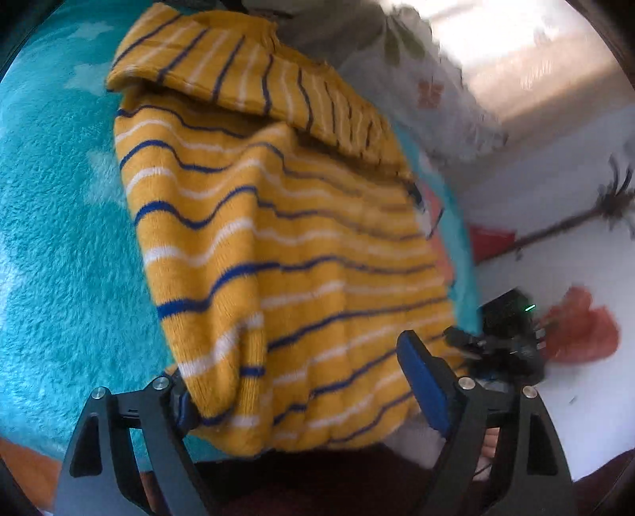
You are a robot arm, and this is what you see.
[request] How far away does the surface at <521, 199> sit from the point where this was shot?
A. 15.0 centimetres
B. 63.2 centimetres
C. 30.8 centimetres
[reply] B. 63.2 centimetres
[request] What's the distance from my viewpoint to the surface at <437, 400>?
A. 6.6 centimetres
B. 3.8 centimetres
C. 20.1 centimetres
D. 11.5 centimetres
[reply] A. 6.6 centimetres
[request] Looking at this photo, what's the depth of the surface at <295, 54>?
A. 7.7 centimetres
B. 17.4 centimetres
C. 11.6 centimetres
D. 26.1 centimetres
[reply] D. 26.1 centimetres
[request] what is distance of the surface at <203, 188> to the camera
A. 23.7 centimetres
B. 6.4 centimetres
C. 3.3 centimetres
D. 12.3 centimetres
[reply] D. 12.3 centimetres
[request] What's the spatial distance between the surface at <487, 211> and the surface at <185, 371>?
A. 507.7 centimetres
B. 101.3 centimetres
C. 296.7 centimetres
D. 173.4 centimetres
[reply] B. 101.3 centimetres
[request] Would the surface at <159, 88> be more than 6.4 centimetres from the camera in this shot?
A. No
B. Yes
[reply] B. Yes
